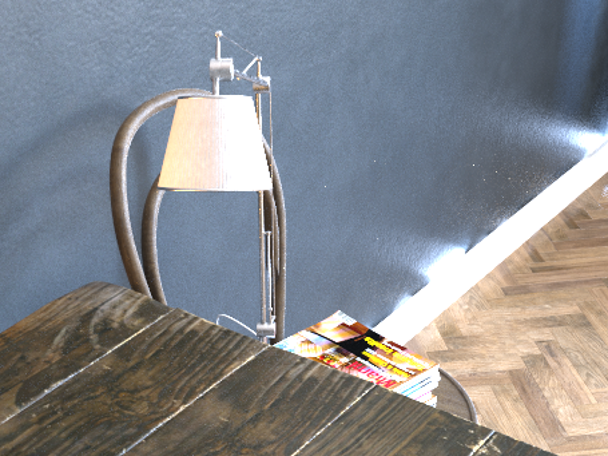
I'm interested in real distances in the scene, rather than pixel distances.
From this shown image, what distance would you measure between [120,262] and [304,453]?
717 millimetres

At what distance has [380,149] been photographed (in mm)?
2595

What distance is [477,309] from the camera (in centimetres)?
301

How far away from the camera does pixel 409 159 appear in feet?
8.92

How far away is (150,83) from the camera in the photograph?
6.26 feet

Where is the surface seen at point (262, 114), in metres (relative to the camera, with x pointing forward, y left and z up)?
(2.19, 0.08, 0.21)

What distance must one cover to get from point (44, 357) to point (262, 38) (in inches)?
32.9

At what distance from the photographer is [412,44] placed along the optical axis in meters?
2.59

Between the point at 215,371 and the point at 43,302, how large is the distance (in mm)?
451

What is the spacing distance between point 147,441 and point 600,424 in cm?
148

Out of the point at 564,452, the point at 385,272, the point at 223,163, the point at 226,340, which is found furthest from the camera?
the point at 385,272

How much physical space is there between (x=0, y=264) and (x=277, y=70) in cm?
70

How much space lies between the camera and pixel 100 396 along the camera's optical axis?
4.73 feet

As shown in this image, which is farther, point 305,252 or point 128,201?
point 305,252

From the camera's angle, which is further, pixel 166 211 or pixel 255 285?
pixel 255 285

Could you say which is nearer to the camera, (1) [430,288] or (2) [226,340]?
(2) [226,340]

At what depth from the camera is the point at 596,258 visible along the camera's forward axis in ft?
10.6

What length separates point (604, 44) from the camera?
3.51 meters

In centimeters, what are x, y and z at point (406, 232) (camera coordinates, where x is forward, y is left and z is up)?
(281, -24, -1)

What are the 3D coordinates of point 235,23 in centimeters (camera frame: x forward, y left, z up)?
(206, 12, 35)

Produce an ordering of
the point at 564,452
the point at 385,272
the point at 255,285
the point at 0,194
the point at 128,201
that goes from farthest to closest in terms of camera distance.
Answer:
1. the point at 385,272
2. the point at 564,452
3. the point at 255,285
4. the point at 128,201
5. the point at 0,194

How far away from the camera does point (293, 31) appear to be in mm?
2205

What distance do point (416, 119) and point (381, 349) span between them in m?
0.92
